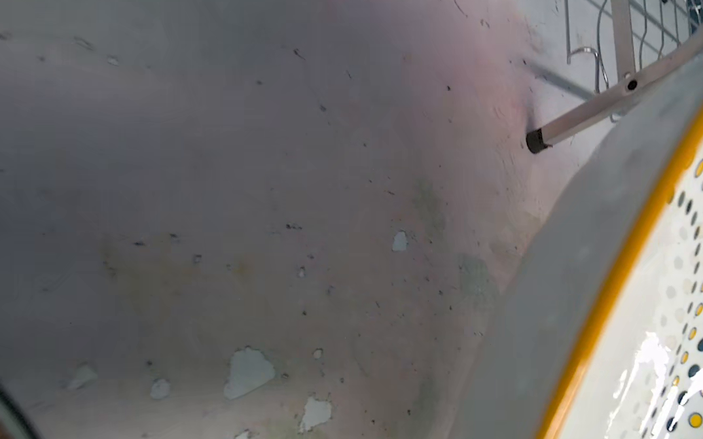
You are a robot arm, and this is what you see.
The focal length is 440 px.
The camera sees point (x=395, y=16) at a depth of 26.7 centimeters.
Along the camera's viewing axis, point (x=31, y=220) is 16.6 centimeters out.
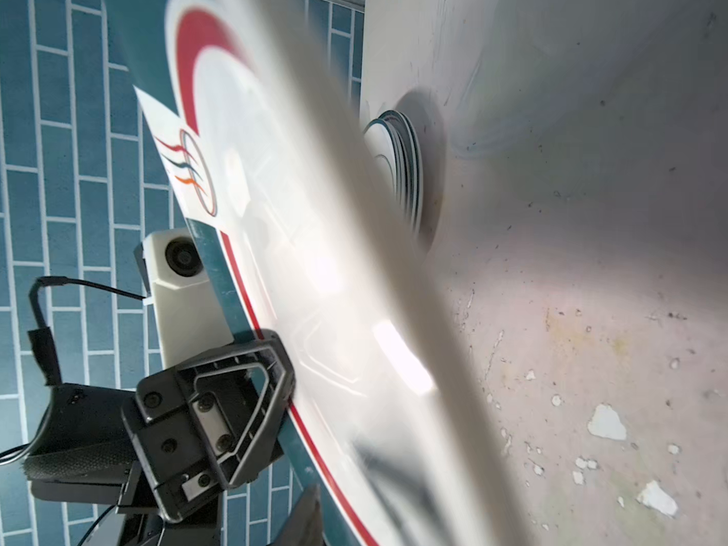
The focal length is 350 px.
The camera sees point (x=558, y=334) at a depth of 20.8 centimeters.
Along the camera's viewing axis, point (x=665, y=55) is 16.3 centimeters out.
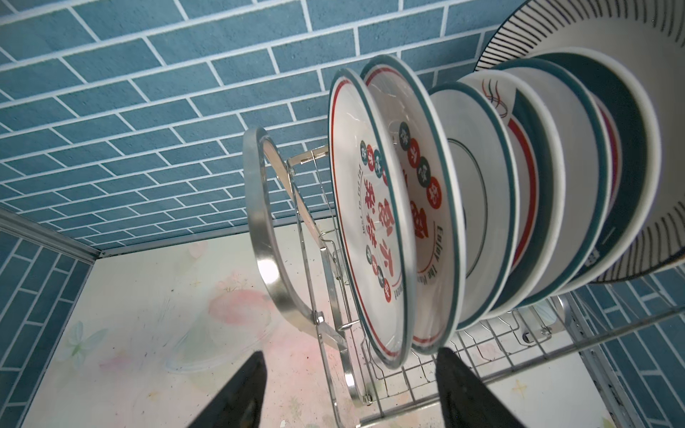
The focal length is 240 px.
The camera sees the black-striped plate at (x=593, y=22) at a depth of 15.7 centimeters.
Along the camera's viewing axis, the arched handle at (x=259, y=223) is 15.0 centimeters out.
